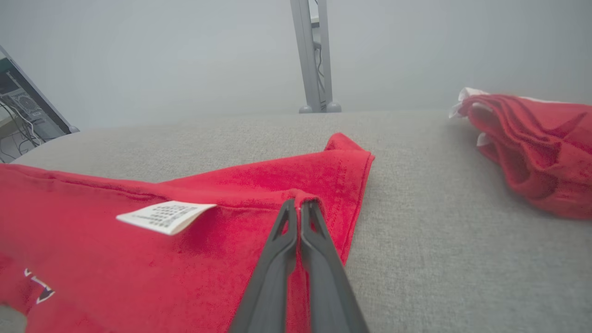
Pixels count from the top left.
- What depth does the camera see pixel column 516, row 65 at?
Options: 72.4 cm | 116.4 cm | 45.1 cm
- 45.1 cm
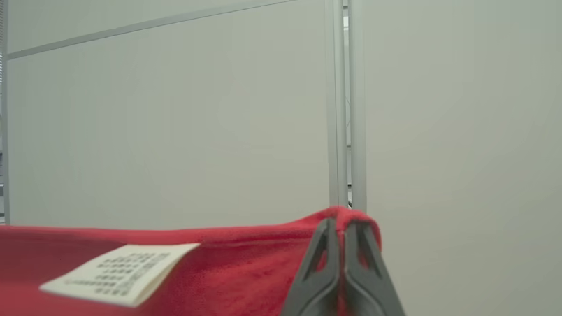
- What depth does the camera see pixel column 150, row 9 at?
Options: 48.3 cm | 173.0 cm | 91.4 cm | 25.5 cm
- 91.4 cm
